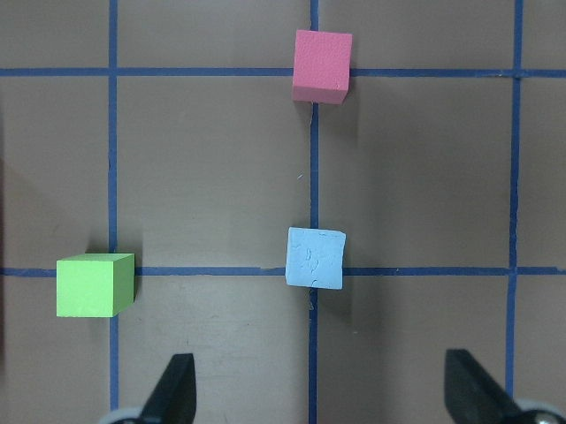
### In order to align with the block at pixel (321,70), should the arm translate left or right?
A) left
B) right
B

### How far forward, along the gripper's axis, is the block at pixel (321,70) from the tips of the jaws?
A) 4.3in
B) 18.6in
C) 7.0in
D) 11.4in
D

